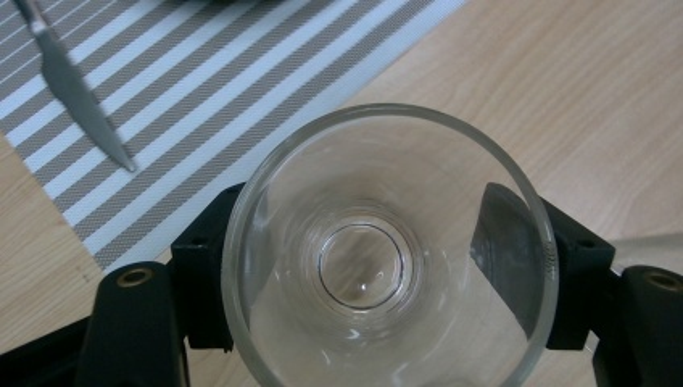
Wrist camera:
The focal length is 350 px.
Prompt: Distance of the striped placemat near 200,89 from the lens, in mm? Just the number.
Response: 224

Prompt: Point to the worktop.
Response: 566,97

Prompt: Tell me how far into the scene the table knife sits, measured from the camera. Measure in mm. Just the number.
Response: 226

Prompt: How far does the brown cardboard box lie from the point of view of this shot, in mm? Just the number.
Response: not in frame

